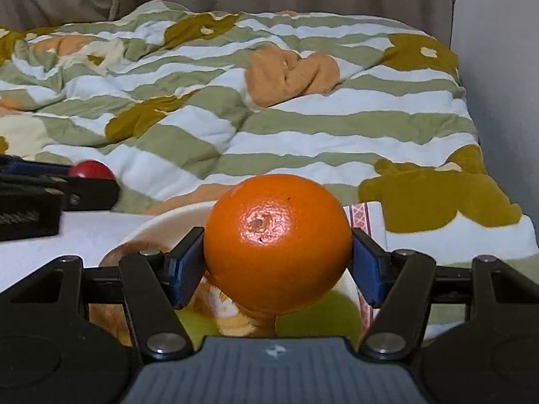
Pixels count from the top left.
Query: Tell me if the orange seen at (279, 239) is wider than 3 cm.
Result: Yep.
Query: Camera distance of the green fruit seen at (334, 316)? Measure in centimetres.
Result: Roughly 18.8 cm from the viewpoint.
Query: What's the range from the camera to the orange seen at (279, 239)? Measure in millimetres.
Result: 112 mm from the camera.
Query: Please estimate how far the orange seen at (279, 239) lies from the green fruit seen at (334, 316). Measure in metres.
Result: I'd say 0.104 m.
